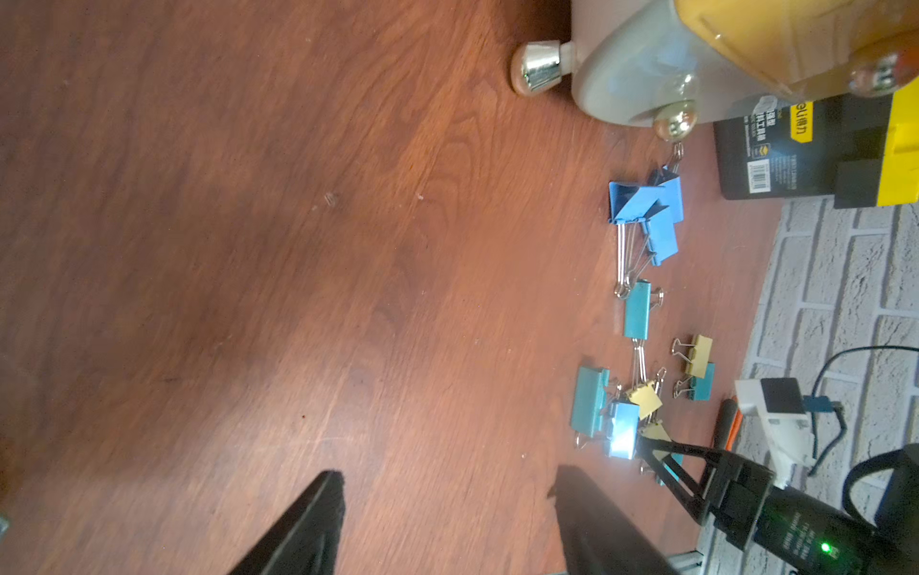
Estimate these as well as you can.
**Question:** Horizontally speaking, is the binder clip at pixel (700, 348) right of the tool tip?
**Answer:** yes

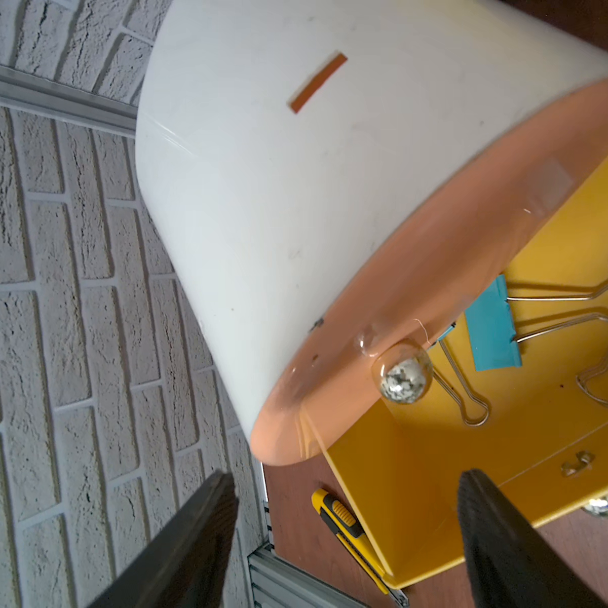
**Question:** Horizontally speaking, is the yellow drawer at pixel (521, 442) right of the tool tip?
**Answer:** yes

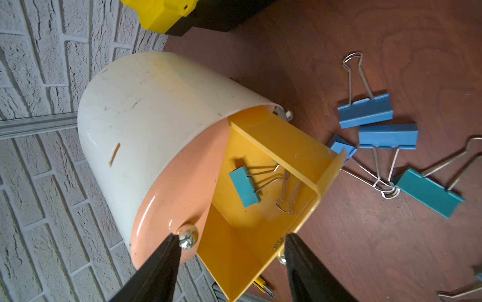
**Question:** Horizontally speaking, is the blue clip at pixel (369, 110) right of the tool tip?
**Answer:** yes

